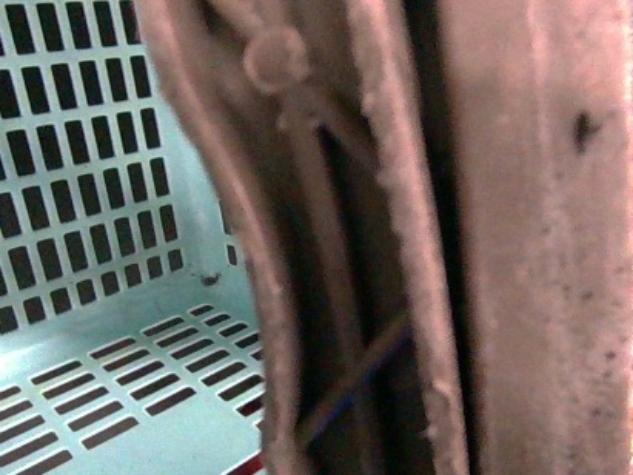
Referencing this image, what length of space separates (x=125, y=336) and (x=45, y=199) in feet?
0.273

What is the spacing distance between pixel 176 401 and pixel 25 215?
11.5cm

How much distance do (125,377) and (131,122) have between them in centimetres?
12.9

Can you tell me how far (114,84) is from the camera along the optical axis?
12.44 inches

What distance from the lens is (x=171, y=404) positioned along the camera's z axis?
281mm

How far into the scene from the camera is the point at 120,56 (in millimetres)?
315

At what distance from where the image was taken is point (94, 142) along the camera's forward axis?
31.5 cm

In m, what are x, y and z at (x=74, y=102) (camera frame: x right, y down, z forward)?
(-0.116, -0.064, 0.306)

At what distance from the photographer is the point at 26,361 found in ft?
1.029

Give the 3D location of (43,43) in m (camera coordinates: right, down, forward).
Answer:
(-0.124, -0.088, 0.292)

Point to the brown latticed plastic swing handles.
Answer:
(373,230)

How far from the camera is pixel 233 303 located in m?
0.357

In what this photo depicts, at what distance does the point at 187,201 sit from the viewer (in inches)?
13.96

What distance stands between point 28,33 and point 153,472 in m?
0.200

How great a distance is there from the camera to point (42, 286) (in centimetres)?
31.3
